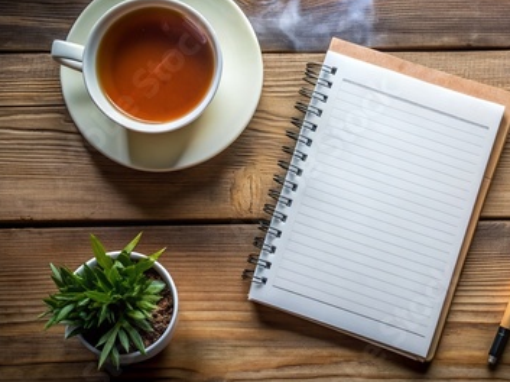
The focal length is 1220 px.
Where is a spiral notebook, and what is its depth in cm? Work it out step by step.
Position in the image: (380, 196)
Edges: (337, 329), (421, 65)
Size in the image = √((421 - 337)² + (329 - 65)²) = 277 px
Real size ≈ 20.7 cm
Depth = focal length · real size / size in the image = 1220 · 20.7 / 277 = 91.2 cm
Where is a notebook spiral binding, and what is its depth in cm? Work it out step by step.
Position in the image: (291, 170)
Edges: (253, 279), (322, 65)
Size in the image = √((322 - 253)² + (279 - 65)²) = 225 px
Real size ≈ 16.9 cm
Depth = focal length · real size / size in the image = 1220 · 16.9 / 225 = 91.6 cm
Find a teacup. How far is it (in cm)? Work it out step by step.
Position in the image: (148, 64)
Edges: (51, 52), (220, 71)
Size in the image = √((220 - 51)² + (71 - 52)²) = 170 px
Real size ≈ 12.2 cm
Depth = focal length · real size / size in the image = 1220 · 12.2 / 170 = 87.6 cm
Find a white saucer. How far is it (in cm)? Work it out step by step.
Position in the image: (217, 112)
Edges: (116, 161), (233, 2)
Size in the image = √((233 - 116)² + (161 - 2)²) = 197 px
Real size ≈ 14.4 cm
Depth = focal length · real size / size in the image = 1220 · 14.4 / 197 = 89.2 cm
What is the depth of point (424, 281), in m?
0.91
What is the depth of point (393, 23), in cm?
93.6
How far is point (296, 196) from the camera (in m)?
0.92
